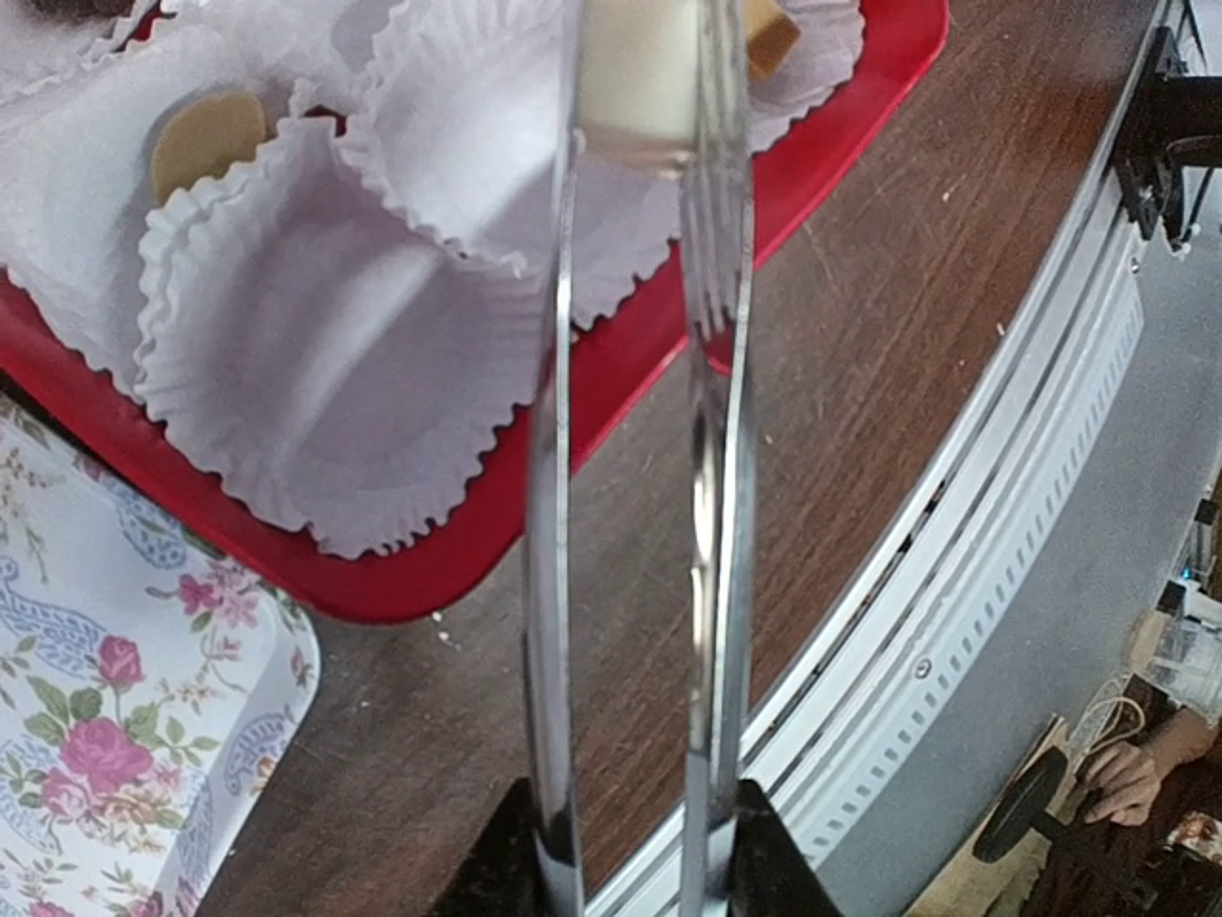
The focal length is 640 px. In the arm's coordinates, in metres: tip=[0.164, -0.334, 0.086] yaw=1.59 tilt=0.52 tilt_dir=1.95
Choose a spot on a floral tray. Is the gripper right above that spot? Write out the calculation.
Floral tray: pixel (159, 673)
Going straight down, the gripper lands at: (488, 614)
Error right in the image ≈ -0.087 m
Error up in the image ≈ 0.000 m
Image right, in the arm's axes = (cos(yaw), sin(yaw)) = (cos(1.59), sin(1.59)) = (-0.019, 1.000)
Image up, in the arm's axes = (-sin(yaw), cos(yaw)) = (-1.000, -0.019)
Move = error right × image right + error up × image up = -0.087 × (-0.019, 1.000) + 0.000 × (-1.000, -0.019) = (0.002, -0.087) m
Goal = tip + move = (0.164, -0.334) + (0.002, -0.087) = (0.166, -0.421) m
Distance to move = √(0.002² + (-0.087)²) = 0.087 m
Lined up (within 0.02 m)? 0.087 ≥ 0.02, so no
